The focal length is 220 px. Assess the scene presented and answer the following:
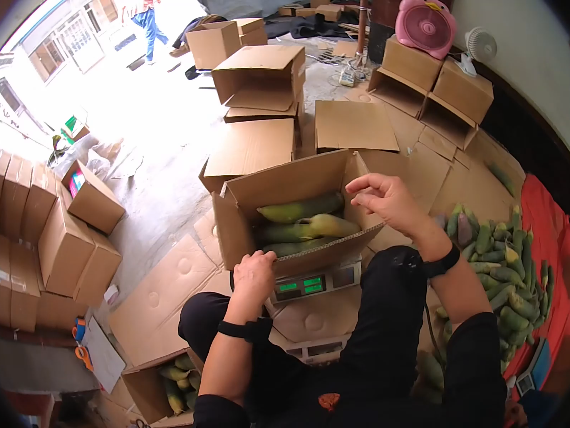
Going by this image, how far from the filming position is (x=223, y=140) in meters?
1.11

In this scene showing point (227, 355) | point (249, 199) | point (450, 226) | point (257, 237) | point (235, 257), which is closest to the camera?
point (227, 355)

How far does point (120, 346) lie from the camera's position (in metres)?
0.74

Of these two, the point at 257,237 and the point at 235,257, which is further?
the point at 257,237

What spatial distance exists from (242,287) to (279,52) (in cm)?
90.5

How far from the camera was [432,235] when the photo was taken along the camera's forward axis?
247 millimetres

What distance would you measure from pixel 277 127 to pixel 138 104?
1667mm

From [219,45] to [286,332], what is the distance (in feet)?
5.53

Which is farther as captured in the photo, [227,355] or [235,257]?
[235,257]

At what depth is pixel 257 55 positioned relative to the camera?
75.7 centimetres

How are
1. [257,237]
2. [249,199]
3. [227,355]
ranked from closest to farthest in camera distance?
[227,355]
[249,199]
[257,237]

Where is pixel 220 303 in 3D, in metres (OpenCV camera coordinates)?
(-0.115, 0.159, 0.357)

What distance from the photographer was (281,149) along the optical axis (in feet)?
2.58

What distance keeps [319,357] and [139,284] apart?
0.89m

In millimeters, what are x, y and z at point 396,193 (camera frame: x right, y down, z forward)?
(156, -29, 278)

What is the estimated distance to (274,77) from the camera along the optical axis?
2.975ft

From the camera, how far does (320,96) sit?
4.083ft

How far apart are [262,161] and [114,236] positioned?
101.9cm

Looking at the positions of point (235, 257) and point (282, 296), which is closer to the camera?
point (235, 257)

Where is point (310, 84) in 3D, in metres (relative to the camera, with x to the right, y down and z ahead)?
(0.174, -0.905, 1.333)

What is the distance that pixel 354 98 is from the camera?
1206mm

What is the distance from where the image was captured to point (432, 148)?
98.9 centimetres

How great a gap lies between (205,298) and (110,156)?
1600 mm
